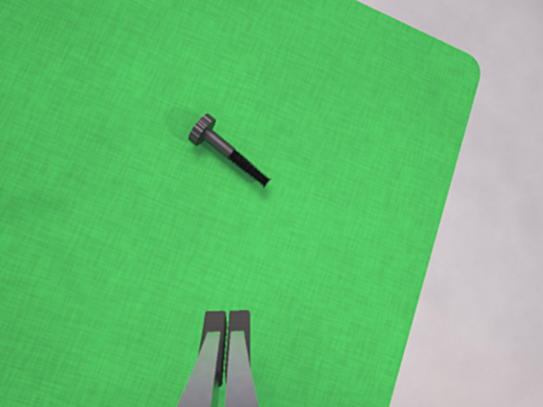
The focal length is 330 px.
Relative to the jaws and in their own frame, the bolt located at (224, 148) is 1 cm to the left, 2 cm up and 11 cm forward.
Measured against the claw, the surface at (502, 351) lies right.
Ignoring sideways offset, the surface at (502, 351) is ahead of the fingertips along the tool axis by 7 cm.
The planar move that aligns the end effector with the surface at (7, 198) is 13 cm to the left and 0 cm up.
